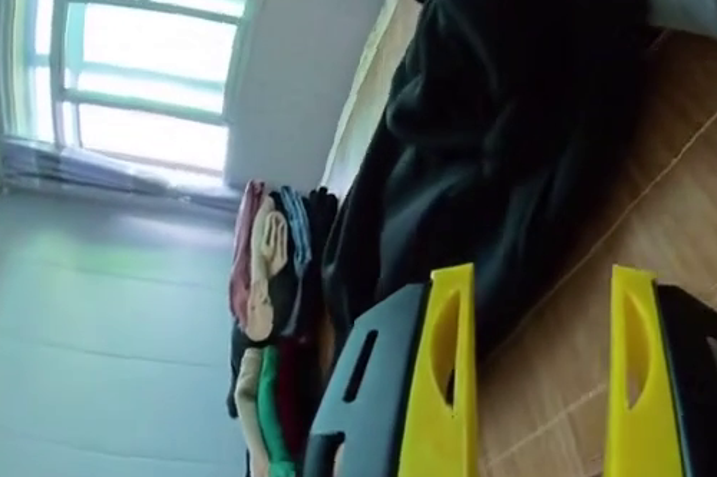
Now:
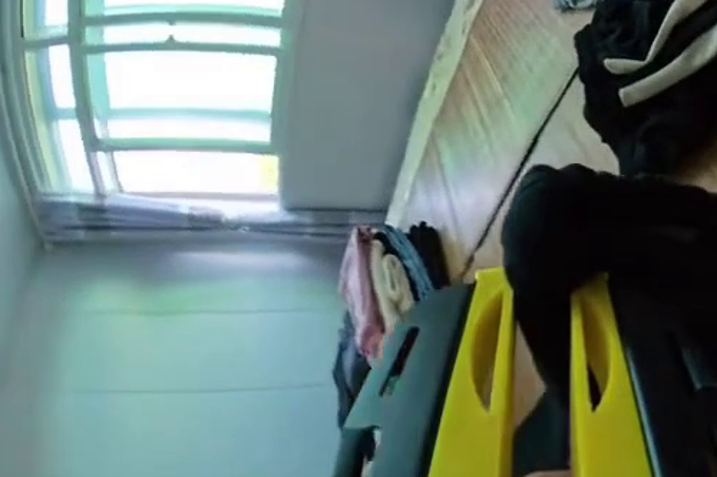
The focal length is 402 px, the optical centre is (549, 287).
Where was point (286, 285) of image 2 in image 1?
[214, 262]
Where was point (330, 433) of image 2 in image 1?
[232, 419]
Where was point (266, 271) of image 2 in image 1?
[198, 245]
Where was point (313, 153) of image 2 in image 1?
[259, 130]
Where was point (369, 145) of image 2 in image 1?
[315, 128]
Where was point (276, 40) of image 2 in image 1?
[239, 10]
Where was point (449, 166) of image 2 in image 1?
[355, 131]
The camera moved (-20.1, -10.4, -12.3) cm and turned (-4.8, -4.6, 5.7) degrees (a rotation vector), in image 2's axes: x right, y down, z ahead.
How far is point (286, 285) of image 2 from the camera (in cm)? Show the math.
Match in image 1: (214, 262)
Lens distortion: too large to triangulate
Estimated depth ≈ 211.6 cm
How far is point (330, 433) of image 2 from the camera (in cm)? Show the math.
Match in image 1: (232, 419)
Lens distortion: too large to triangulate
Estimated depth ≈ 176.3 cm
